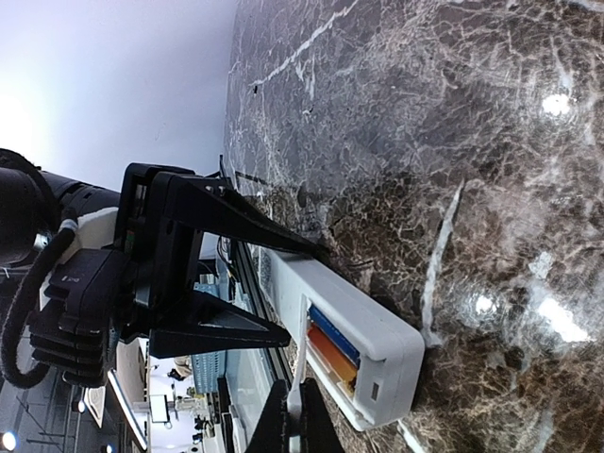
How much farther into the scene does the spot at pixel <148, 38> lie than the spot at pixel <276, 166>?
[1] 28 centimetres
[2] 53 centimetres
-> [1] 28 centimetres
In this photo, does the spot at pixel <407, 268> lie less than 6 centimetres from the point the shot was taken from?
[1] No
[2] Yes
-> [1] No
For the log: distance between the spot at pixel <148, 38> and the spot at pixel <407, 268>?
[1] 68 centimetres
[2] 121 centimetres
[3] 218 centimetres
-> [1] 68 centimetres
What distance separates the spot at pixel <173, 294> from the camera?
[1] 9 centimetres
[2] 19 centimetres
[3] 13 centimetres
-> [2] 19 centimetres
